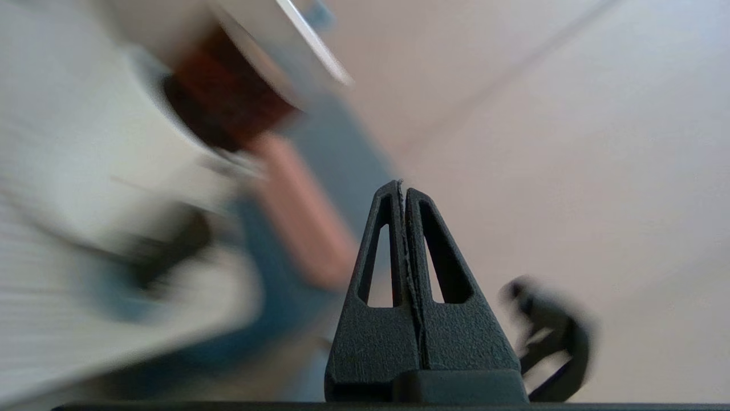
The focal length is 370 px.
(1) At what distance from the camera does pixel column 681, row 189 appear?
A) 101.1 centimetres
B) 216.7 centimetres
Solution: A
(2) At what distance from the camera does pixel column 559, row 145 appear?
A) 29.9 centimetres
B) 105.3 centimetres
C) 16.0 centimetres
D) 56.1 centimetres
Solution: B
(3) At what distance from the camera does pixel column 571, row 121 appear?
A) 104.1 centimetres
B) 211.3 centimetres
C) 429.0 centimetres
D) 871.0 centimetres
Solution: A
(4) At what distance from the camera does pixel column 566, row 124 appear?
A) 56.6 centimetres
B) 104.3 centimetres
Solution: B
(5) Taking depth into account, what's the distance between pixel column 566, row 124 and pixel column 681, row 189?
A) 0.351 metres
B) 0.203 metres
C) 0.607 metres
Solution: A
